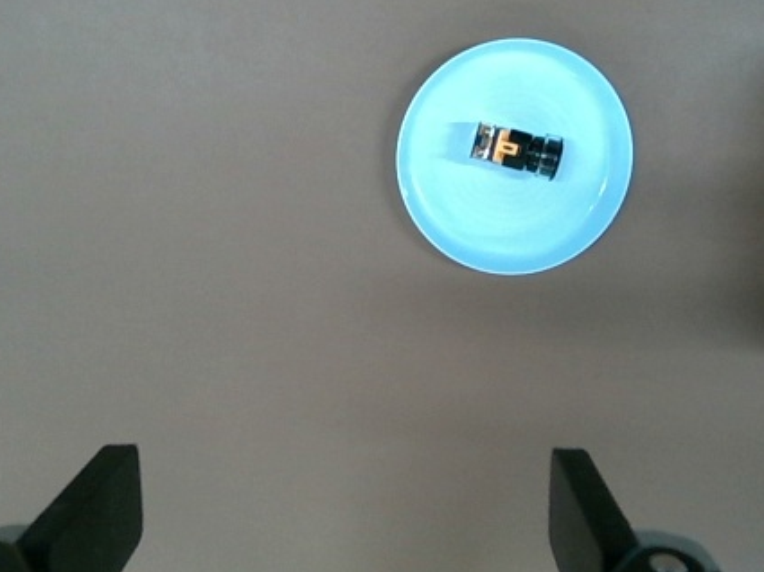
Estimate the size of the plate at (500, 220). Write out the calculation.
Real span ≈ 18.6 cm
Edges: (430, 241), (599, 72)
Apparent span = √((599 − 430)² + (241 − 72)²) = 239 px
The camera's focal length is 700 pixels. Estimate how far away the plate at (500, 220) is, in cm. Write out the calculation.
Distance = focal length × real span / apparent span = 700 × 18.6 / 239 = 54.5 cm
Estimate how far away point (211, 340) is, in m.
0.593
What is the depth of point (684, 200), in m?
0.572
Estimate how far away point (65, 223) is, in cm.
57.5
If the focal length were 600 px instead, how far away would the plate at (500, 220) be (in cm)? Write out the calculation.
Distance = focal length × real span / apparent span = 600 × 18.6 / 239 = 46.7 cm
